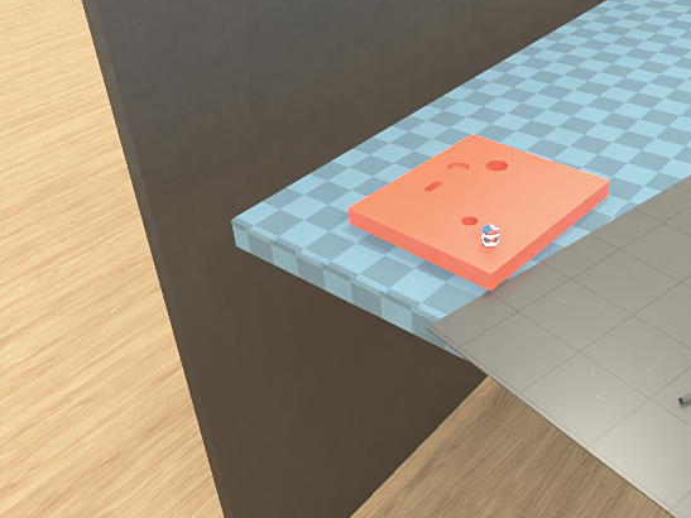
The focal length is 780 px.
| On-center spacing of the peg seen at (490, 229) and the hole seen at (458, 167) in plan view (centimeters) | 11.0 |
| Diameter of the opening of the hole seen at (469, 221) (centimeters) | 1.2 |
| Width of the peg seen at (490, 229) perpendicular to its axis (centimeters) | 1.1 |
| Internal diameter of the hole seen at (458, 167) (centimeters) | 1.8 |
